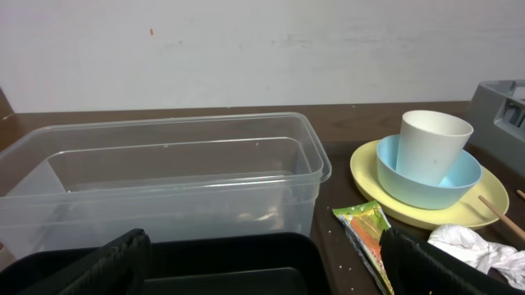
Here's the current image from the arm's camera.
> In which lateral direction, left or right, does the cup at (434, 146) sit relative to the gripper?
Right
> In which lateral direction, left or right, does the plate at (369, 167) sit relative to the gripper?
Right
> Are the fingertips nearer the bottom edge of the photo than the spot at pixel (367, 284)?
No
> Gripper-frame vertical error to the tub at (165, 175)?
Down: 124 mm
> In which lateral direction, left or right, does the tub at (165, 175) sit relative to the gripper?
Left
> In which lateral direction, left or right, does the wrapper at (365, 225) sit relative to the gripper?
Right
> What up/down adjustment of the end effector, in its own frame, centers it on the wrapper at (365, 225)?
Down: 135 mm
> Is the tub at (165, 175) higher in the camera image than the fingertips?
Yes
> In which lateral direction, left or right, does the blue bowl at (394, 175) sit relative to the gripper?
Right
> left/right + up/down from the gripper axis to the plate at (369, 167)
Right: 155 mm; down: 127 mm
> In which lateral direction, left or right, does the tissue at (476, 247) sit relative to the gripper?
Right
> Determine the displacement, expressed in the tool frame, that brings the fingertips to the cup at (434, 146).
Right: 197 mm; down: 60 mm; forward: 206 mm
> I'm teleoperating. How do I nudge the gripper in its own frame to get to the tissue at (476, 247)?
Right: 205 mm; down: 126 mm; forward: 116 mm
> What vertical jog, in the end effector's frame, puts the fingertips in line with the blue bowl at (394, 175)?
Down: 97 mm
